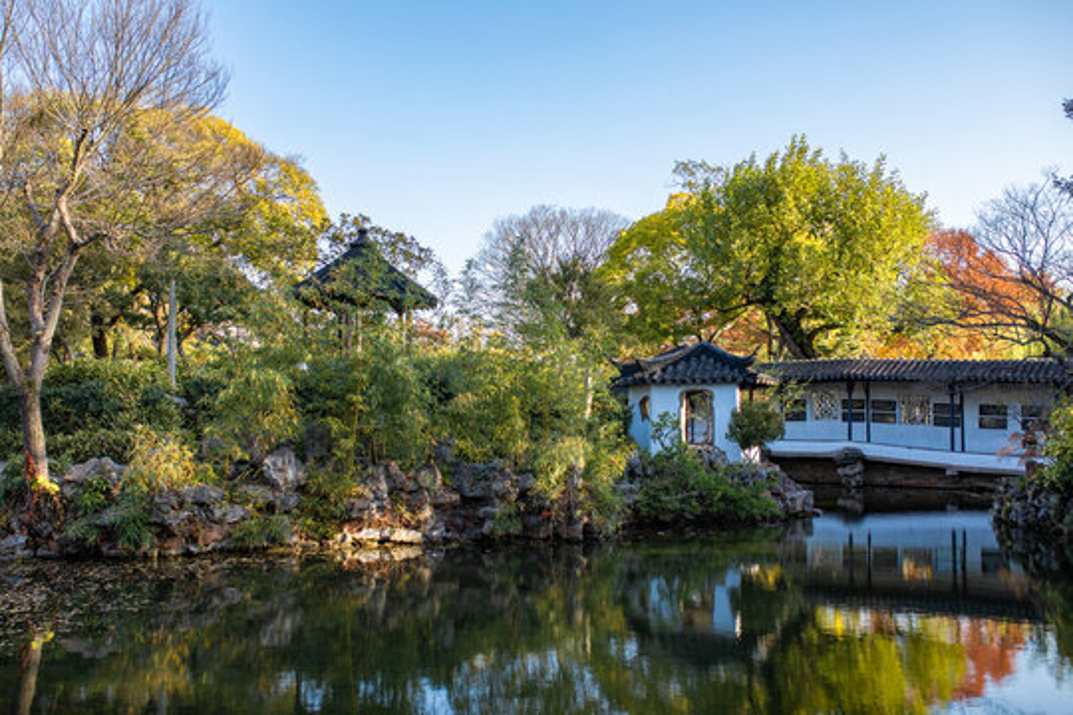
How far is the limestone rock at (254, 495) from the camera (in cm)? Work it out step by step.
Edges: (237, 491), (272, 493)
Physical span: about 40.7 cm
Span in pixels = sqrt((272 - 237)^2 + (493 - 491)^2) = 35 px
Focal length: about 780 px
Depth = focal length * physical span / span in pixels = 780 * 40.7 / 35 = 907.0 cm
